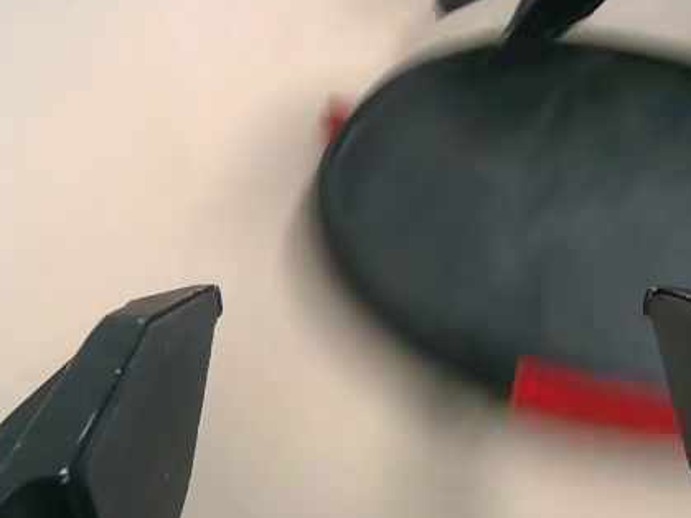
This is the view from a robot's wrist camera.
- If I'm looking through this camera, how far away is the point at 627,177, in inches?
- About 8.1 in.
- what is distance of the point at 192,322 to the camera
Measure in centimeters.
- 9.2 cm or so.
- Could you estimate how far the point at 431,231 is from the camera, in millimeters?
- Estimated at 200 mm.
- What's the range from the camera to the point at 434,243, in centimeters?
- I'd say 19.7 cm.
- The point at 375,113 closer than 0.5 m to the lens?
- Yes
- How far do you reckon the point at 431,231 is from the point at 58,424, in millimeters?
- Roughly 148 mm in a straight line.
